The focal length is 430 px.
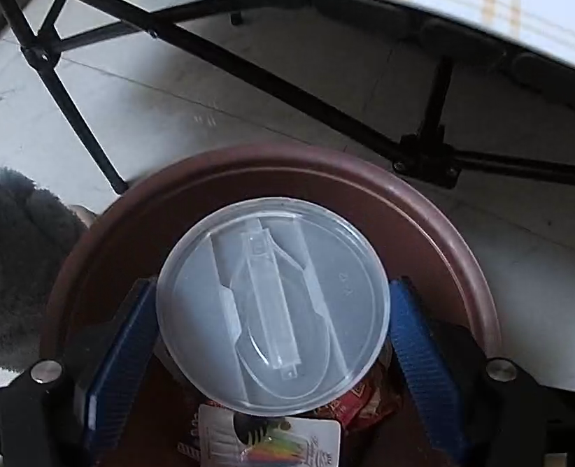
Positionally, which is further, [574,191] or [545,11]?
[574,191]

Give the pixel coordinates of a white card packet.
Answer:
(274, 456)

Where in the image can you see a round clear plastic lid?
[274, 305]

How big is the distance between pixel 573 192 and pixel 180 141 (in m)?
0.666

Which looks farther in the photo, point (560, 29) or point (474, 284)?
point (474, 284)

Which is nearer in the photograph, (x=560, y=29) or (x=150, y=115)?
(x=560, y=29)

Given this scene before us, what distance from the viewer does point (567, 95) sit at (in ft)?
0.318

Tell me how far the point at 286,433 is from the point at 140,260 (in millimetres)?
162

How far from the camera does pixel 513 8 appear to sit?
3.83 inches

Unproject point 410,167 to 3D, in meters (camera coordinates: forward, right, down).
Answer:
(0.292, 0.086, -0.045)

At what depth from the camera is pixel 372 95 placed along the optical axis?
2.283 feet

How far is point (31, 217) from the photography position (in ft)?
1.071

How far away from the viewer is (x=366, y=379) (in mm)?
292

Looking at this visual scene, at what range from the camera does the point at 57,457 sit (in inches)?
2.13

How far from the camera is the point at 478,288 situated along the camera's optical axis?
223 mm

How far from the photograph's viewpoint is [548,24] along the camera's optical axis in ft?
0.310

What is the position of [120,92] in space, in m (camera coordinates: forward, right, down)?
(0.737, -0.315, -0.260)

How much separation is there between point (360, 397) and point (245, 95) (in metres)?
0.568

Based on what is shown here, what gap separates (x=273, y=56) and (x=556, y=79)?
2.367 feet
